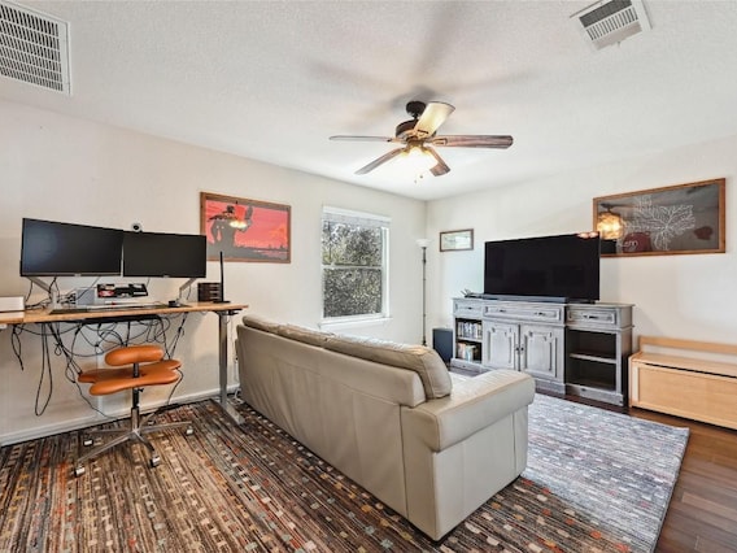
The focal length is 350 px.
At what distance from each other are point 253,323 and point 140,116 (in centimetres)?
190

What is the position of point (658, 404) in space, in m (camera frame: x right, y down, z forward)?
(2.58, 1.14, 3.24)

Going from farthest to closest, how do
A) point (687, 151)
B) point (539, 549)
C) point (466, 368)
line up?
point (466, 368) > point (687, 151) > point (539, 549)

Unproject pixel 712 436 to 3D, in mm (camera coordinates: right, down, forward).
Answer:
(2630, 1229, 2796)

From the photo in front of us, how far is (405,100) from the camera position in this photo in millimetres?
2511

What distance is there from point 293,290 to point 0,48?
2.89m

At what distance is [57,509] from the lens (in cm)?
172

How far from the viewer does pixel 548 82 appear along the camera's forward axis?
2.32 m

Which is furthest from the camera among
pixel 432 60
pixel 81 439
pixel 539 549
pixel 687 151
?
pixel 687 151

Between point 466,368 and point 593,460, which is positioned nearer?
point 593,460

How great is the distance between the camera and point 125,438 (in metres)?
2.28

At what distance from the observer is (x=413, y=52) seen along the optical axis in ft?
6.47

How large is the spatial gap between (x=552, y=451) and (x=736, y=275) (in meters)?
2.50

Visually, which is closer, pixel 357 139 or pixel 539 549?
pixel 539 549

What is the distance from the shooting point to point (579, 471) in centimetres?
223

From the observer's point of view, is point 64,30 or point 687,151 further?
point 687,151

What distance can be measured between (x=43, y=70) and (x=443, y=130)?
2.84m

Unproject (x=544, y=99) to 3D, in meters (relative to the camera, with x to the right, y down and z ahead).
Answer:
(1.25, -1.27, 2.54)

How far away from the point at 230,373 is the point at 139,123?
245 centimetres

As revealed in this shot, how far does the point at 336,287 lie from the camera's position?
4628 millimetres

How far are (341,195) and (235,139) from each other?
5.46 ft

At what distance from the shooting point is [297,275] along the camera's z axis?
408 centimetres

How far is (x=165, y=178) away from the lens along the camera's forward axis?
3109mm
